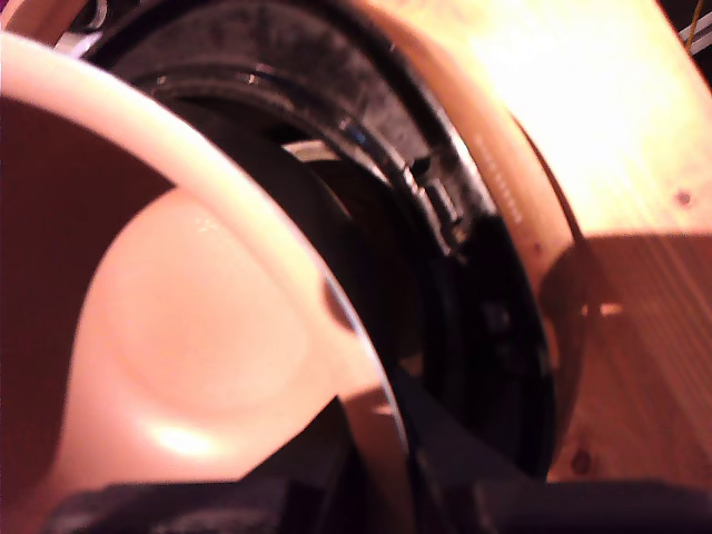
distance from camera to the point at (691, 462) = 26.2 cm
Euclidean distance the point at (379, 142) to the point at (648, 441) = 23.7 cm
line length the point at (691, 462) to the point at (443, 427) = 23.9 cm
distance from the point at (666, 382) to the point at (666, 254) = 6.7 cm
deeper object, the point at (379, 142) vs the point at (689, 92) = The point at (689, 92)
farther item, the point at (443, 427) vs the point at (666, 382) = The point at (666, 382)
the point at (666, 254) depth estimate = 25.7 cm
